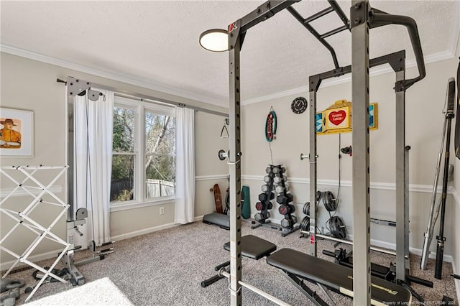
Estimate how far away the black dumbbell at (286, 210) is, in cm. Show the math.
Opposite edges: (278, 210), (295, 209)
Actual span ≈ 28.6 cm
Span in pixels = sqrt((295 - 278)^2 + (210 - 209)^2) = 17 px
Focal length ≈ 220 px
Distance from the camera = focal length * actual span / span in pixels = 220 * 28.6 / 17 = 370.1 cm
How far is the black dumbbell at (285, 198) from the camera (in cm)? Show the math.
Opposite edges: (276, 200), (293, 197)
Actual span ≈ 29.4 cm
Span in pixels = sqrt((293 - 276)^2 + (200 - 197)^2) = 17 px
Distance from the camera = focal length * actual span / span in pixels = 220 * 29.4 / 17 = 380.5 cm
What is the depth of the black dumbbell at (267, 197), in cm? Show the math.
Opposite edges: (258, 197), (274, 196)
Actual span ≈ 29.2 cm
Span in pixels = sqrt((274 - 258)^2 + (197 - 196)^2) = 16 px
Distance from the camera = focal length * actual span / span in pixels = 220 * 29.2 / 16 = 401.5 cm
